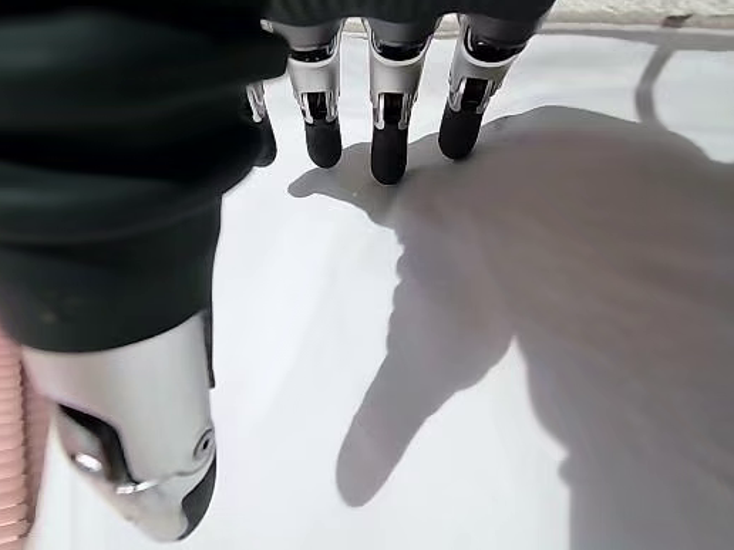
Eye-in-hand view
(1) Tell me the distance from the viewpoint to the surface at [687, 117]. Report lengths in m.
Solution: The surface at [687, 117] sits about 0.145 meters away.
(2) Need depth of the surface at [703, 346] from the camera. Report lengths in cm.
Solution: 11.9 centimeters from the camera.
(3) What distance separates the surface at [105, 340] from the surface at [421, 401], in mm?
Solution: It comes to 100 millimeters.
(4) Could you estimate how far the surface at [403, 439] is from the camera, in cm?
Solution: Roughly 13.6 centimeters.
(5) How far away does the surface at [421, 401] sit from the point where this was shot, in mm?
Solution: About 139 millimeters from the camera.
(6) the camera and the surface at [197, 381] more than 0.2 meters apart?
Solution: no
